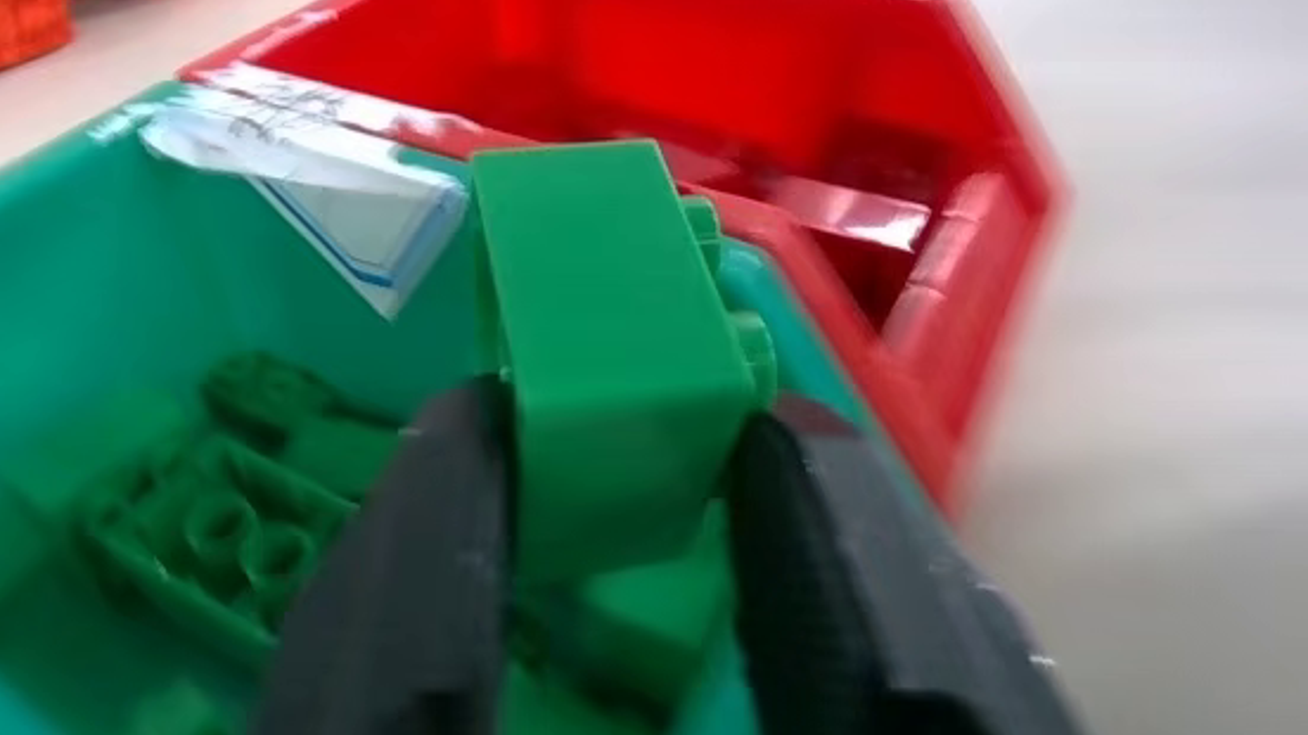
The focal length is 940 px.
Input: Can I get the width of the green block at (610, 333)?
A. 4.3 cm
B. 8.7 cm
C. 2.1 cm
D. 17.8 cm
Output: C. 2.1 cm
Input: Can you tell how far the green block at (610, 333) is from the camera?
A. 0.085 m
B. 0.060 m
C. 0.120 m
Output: A. 0.085 m
